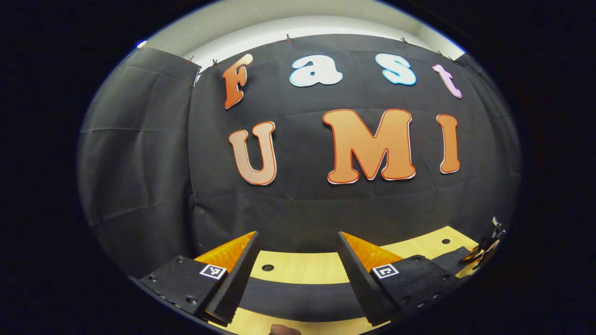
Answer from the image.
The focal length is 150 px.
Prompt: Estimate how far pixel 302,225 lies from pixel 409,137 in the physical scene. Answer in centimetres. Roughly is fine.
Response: 62 centimetres

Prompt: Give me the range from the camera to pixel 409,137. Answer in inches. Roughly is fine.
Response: 17 inches

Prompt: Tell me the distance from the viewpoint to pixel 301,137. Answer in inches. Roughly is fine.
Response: 23 inches

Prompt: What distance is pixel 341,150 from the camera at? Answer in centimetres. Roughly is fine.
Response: 54 centimetres

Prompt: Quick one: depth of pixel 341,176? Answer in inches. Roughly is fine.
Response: 22 inches

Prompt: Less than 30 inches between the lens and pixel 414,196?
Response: yep

